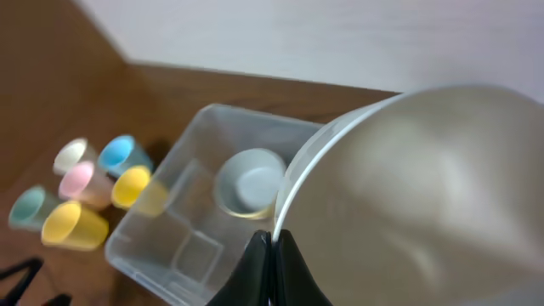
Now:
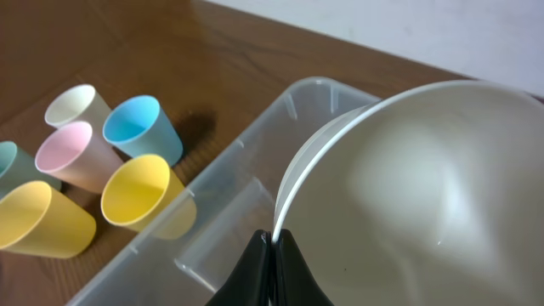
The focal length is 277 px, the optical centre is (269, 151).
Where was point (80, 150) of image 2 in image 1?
[86, 180]
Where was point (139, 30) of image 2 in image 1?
[98, 92]
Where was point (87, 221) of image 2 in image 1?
[102, 225]
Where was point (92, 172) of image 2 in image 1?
[97, 191]
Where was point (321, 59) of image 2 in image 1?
[231, 88]
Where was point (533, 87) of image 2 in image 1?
[339, 82]
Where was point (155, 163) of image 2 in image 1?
[138, 172]
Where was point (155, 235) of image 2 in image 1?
[149, 193]
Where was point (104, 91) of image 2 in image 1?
hidden
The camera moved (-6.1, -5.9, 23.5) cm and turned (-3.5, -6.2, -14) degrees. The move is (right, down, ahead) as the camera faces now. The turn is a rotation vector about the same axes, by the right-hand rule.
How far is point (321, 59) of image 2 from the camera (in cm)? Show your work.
Match in image 1: (231, 88)
Lens distortion: small
Without the rotation = (231, 88) rotated by (3.5, 6.2, 14) degrees = (279, 67)
Disparity in x = 279 − 321 = -42 px
Pixels from centre = 279 − 269 = 10 px
Depth = (focal length × move right − pixels from centre × move ahead) ÷ disparity = (277 × (-6.1) − 10 × 23.5) ÷ (-42) = (-1689.7 − 235) ÷ (-42) = -1924.7 ÷ (-42) = 45.8 cm
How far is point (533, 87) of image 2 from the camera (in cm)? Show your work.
Match in image 1: (339, 82)
Lens distortion: small
Without the rotation = (339, 82) rotated by (3.5, 6.2, 14) degrees = (391, 85)
Disparity in x = 391 − 533 = -142 px
Pixels from centre = 391 − 269 = 122 px
Depth = (focal length × move right − pixels from centre × move ahead) ÷ disparity = (277 × (-6.1) − 122 × 23.5) ÷ (-142) = (-1689.7 − 2867) ÷ (-142) = -4556.7 ÷ (-142) = 32.1 cm
